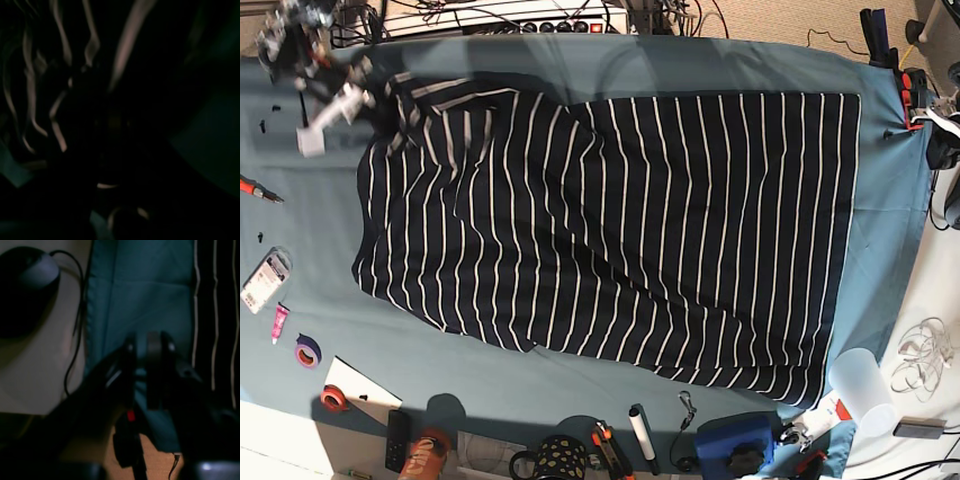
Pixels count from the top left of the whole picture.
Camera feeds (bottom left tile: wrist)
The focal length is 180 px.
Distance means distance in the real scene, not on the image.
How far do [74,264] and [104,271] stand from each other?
41 millimetres

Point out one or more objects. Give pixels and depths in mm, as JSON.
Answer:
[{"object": "black mouse", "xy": [16, 289], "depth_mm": 207}, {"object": "table", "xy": [138, 289], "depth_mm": 222}]

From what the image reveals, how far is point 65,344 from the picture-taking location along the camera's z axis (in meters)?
0.227

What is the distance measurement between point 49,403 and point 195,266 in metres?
0.245

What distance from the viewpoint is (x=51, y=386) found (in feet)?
0.740

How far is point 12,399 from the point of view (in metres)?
0.229

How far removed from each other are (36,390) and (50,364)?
0.111ft

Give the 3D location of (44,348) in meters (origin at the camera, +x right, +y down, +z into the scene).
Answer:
(-0.087, -0.014, 0.229)

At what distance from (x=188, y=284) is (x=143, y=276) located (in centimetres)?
5.8

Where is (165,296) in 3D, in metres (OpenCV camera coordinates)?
(0.057, -0.079, 0.220)

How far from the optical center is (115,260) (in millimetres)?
223

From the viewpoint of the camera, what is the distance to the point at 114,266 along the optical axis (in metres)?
0.222

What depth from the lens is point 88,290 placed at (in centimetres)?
21.7

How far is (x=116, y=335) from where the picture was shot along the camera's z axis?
0.721ft

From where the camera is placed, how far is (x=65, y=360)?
22.6cm
